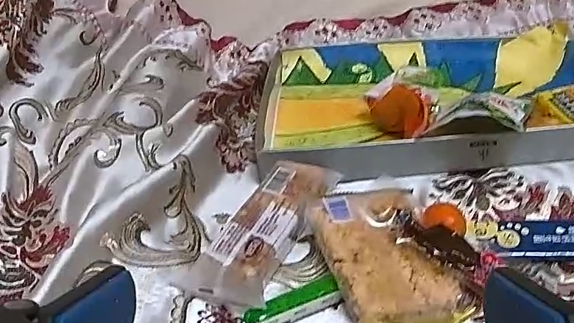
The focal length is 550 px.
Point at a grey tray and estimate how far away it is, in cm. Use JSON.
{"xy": [453, 148], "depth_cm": 42.1}
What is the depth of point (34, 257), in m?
0.331
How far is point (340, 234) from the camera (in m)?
0.333
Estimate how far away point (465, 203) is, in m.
0.402
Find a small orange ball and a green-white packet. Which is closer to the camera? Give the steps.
Small orange ball: at (444, 219), depth ≈ 35.5 cm
Green-white packet: at (490, 111), depth ≈ 42.1 cm
Depths: 35.5 < 42.1
Answer: small orange ball
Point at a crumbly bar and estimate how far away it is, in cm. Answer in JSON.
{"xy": [387, 269], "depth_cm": 31.8}
